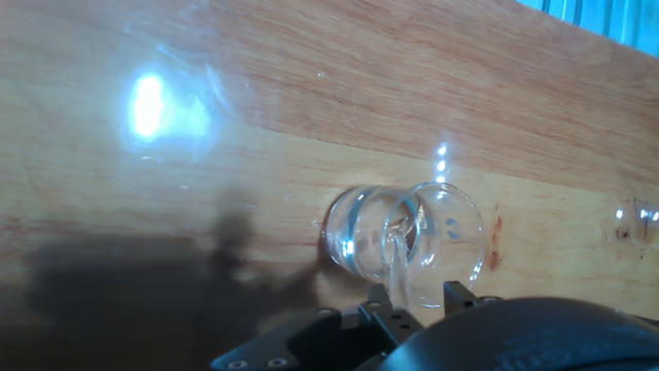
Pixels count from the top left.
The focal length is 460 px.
the depth at the spot at pixel (293,165), in cm? Just the number.
36.4
Tell me the distance between the spot at pixel (261,18) and the spot at pixel (293,165). Measure in cm. Just the number.
11.2
What is the range offset of the spot at pixel (523,260) behind the spot at pixel (97,177), in cm? Just the number.
15.4
If I drew a straight line from the spot at pixel (523,260) to the spot at pixel (219,237), how long would it be, in cm? Just the number.
29.9
distance camera the spot at pixel (22,179)
Measure in cm. Just the number.
29.2
